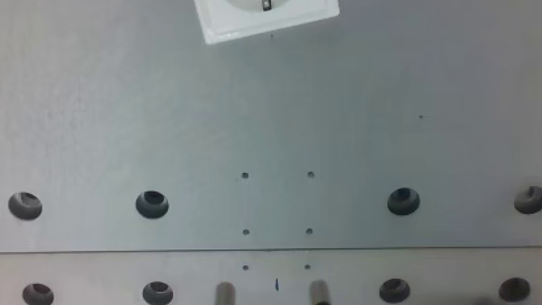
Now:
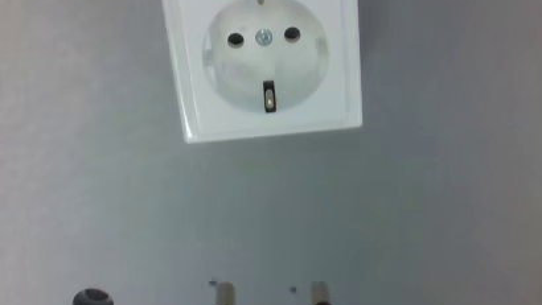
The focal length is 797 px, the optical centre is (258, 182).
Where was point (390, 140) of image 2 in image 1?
[371, 36]
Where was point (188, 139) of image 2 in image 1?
[208, 41]
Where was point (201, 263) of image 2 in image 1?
[234, 159]
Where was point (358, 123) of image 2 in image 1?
[337, 12]
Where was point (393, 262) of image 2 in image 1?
[388, 140]
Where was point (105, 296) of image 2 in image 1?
[161, 198]
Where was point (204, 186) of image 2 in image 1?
[228, 93]
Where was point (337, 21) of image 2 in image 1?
out of view
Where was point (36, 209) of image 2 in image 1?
[99, 127]
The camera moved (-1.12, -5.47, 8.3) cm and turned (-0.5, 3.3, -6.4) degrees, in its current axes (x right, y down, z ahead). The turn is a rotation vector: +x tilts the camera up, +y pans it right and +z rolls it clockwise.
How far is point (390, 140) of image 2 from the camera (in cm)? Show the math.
In image 1: (371, 36)
Lens distortion: small
Corrected for the turn = (371, 36) rotated by (0.5, -3.3, 6.4) degrees = (341, 41)
Shift in y = 41 − 140 = -99 px
Pixels from centre = 41 − 182 = -141 px
Depth = (focal length × move down − pixels from centre × move ahead) / shift = (797 × (-5.47) − (-141) × 8.3) / (-99) = (-4359.59 − (-1170.3)) / (-99) = -3189.29 / (-99) = 32.2 cm
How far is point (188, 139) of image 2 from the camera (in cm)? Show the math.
In image 1: (208, 41)
Lens distortion: small
Corrected for the turn = (208, 41) rotated by (0.5, -3.3, 6.4) degrees = (178, 26)
Shift in y = 26 − 139 = -113 px
Pixels from centre = 26 − 182 = -156 px
Depth = (focal length × move down − pixels from centre × move ahead) / shift = (797 × (-5.47) − (-156) × 8.3) / (-113) = (-4359.59 − (-1294.8)) / (-113) = -3064.79 / (-113) = 27.1 cm
